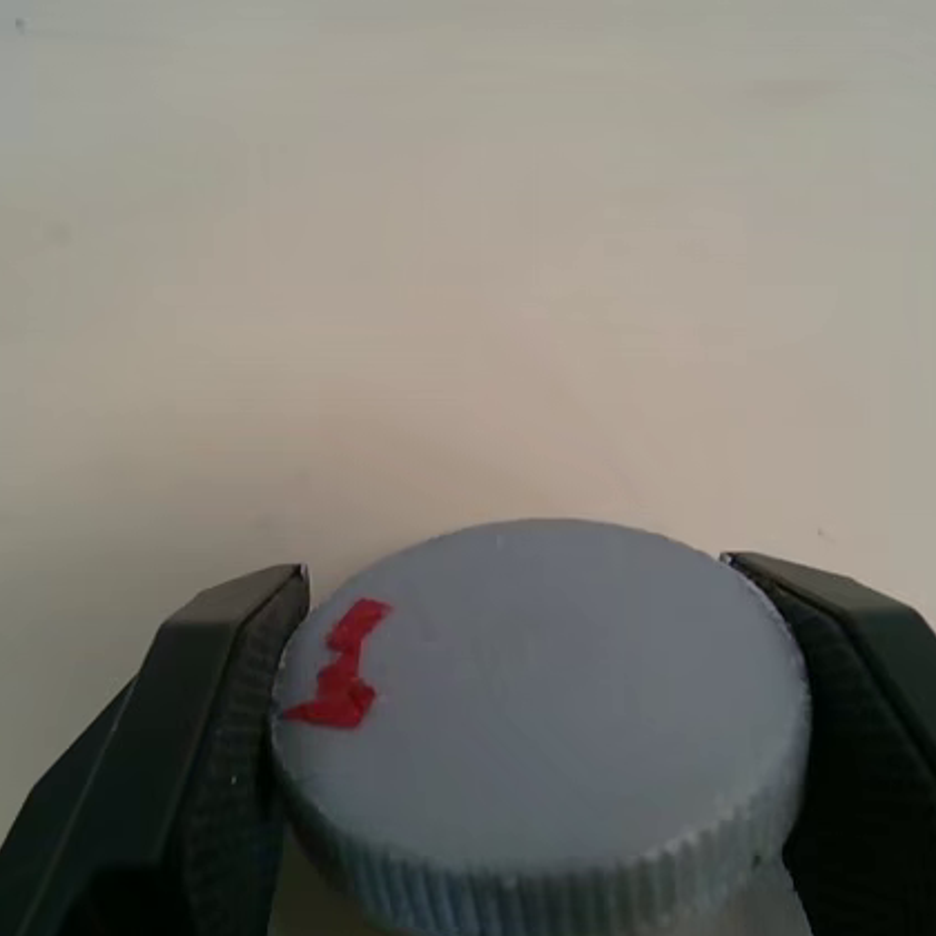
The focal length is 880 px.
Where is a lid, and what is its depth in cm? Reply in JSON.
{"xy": [540, 723], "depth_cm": 7.3}
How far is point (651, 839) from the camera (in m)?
0.064
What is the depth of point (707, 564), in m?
0.085
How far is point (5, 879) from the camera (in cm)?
5.9
